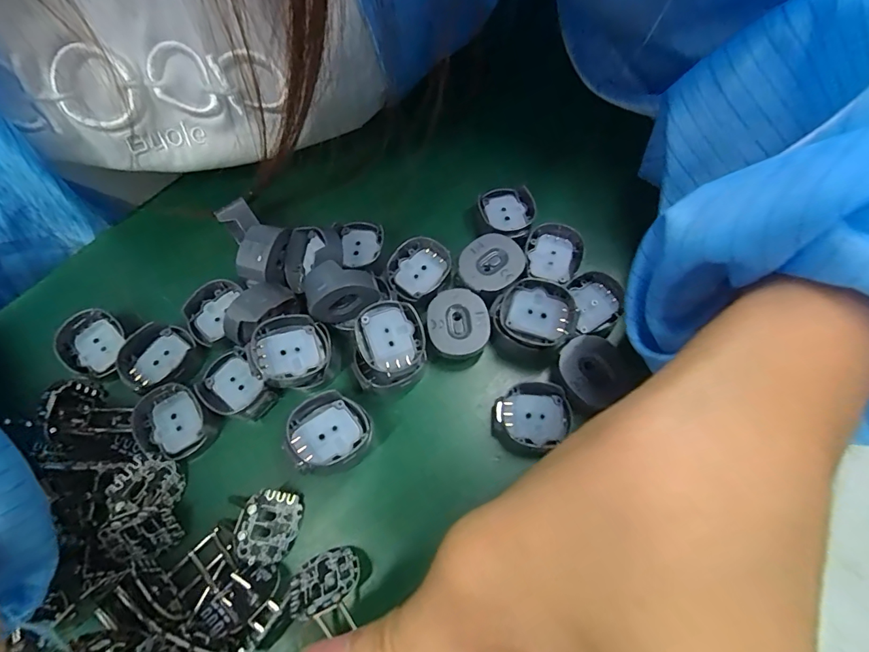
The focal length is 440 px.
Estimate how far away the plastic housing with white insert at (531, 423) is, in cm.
16.5
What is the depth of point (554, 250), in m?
0.19
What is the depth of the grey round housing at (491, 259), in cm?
18.6
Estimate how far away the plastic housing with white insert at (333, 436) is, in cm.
15.8
